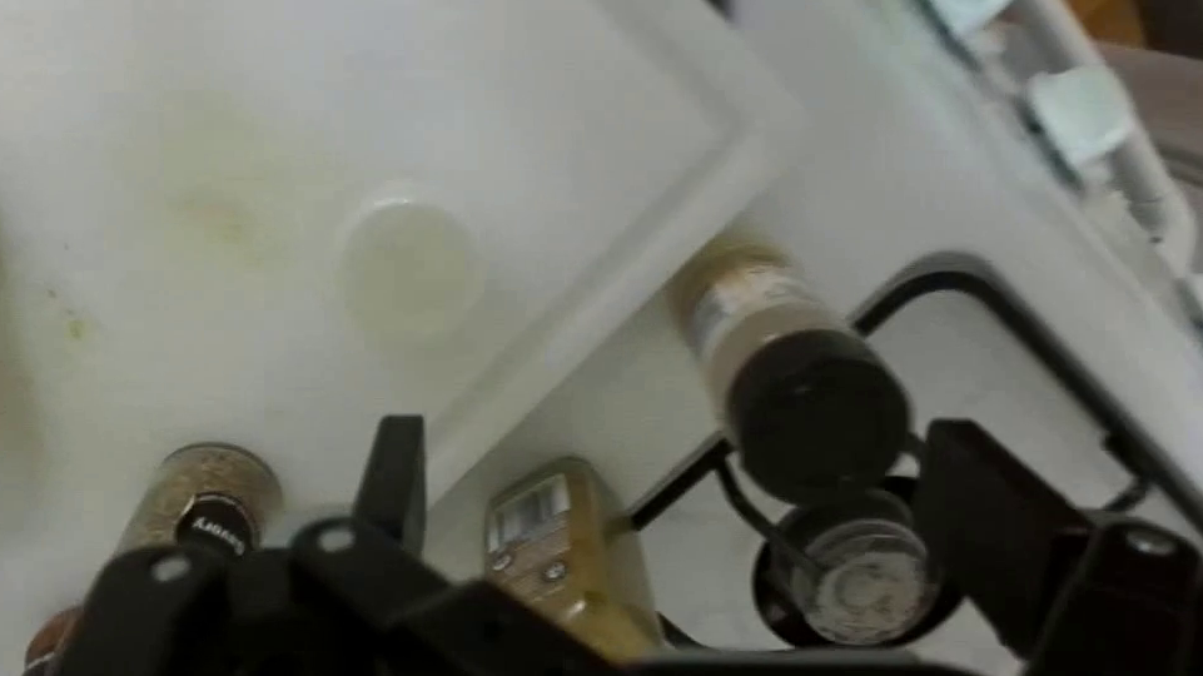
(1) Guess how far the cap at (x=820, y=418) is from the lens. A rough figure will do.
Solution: The camera is separated from the cap at (x=820, y=418) by 24 cm.
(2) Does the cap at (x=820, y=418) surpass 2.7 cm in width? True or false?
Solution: True.
